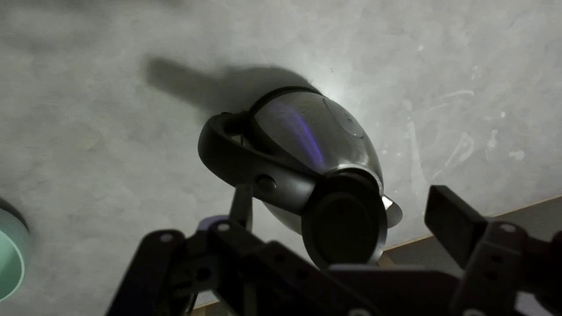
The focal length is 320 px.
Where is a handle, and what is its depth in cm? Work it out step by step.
Pixel: (240, 165)
Edge pixels: (206, 122), (303, 206)
Size in pixels = √((303 − 206)² + (206 − 122)²) = 128 px
Actual size ≈ 11.7 cm
Depth = focal length × actual size / size in pixels = 320 × 11.7 / 128 = 29.2 cm
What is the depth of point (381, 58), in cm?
48.4
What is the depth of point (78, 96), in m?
0.429
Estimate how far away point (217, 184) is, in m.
0.512
